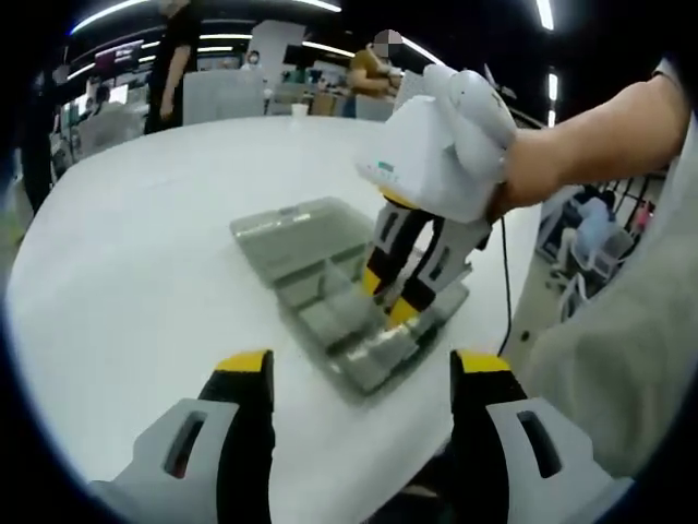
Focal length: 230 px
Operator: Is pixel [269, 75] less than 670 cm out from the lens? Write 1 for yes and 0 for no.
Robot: 1
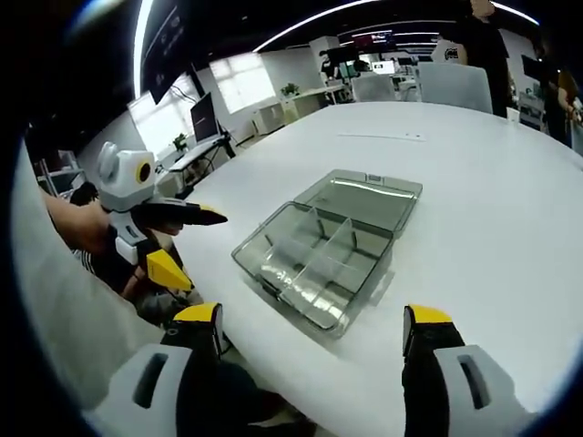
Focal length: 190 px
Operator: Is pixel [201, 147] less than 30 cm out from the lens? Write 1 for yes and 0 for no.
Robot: 0
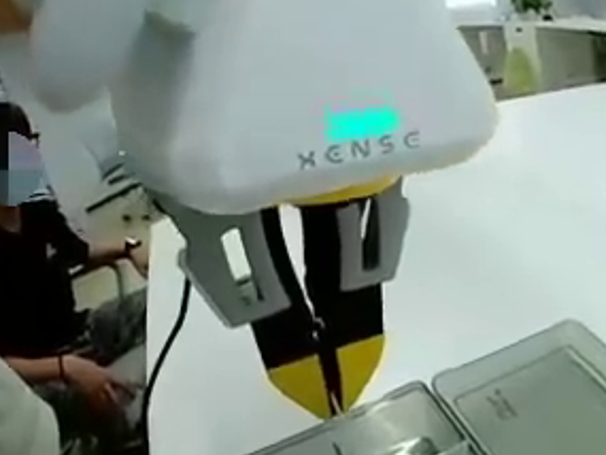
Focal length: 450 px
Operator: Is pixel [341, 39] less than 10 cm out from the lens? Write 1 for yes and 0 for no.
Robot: 1
